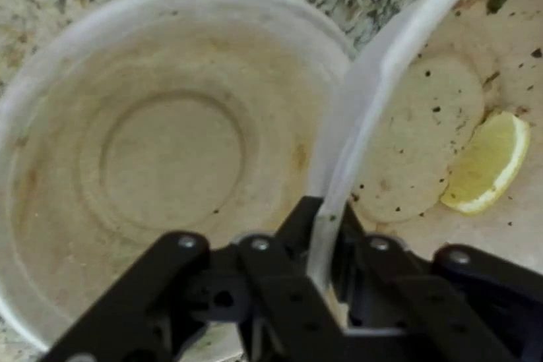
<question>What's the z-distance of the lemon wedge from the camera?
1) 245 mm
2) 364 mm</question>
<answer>1</answer>
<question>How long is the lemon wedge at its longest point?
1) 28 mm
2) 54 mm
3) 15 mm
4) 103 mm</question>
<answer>2</answer>
